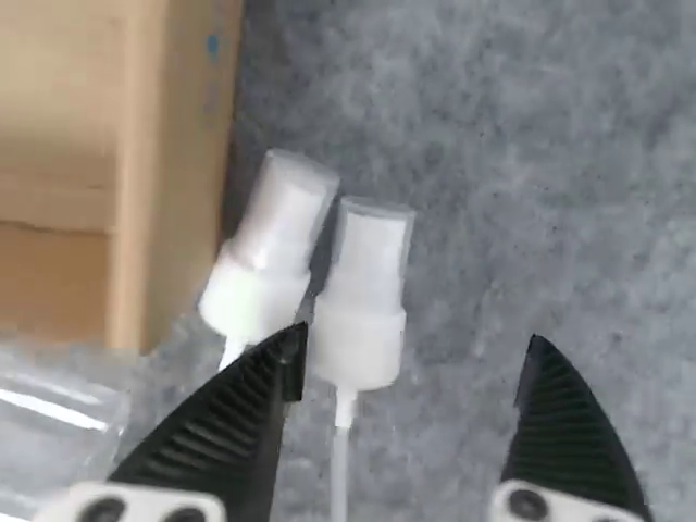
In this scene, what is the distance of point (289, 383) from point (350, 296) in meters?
0.025

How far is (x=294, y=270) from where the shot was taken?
0.379 ft

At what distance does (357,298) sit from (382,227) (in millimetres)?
18

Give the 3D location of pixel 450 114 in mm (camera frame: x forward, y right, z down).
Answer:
(118, 22, -35)

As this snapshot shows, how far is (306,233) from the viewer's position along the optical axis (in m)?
0.114

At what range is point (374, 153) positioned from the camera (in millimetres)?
120

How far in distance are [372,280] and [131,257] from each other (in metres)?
0.055

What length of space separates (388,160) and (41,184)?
8.7cm

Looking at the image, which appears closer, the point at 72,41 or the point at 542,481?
the point at 542,481

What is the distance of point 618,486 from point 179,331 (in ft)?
0.349

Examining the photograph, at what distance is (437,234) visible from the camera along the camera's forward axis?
0.413ft

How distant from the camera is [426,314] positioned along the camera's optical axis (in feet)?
0.435

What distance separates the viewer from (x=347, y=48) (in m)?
0.114

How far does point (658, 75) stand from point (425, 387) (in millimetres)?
98

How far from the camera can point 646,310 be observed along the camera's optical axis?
0.134 m

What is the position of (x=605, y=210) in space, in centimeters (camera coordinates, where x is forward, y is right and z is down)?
(12.5, 6.3, -1.3)

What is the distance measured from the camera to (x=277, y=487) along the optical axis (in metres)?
0.150

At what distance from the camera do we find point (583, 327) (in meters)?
0.135

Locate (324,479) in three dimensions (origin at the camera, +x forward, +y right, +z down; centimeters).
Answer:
(15.0, -1.0, 6.6)

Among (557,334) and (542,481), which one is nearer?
(542,481)
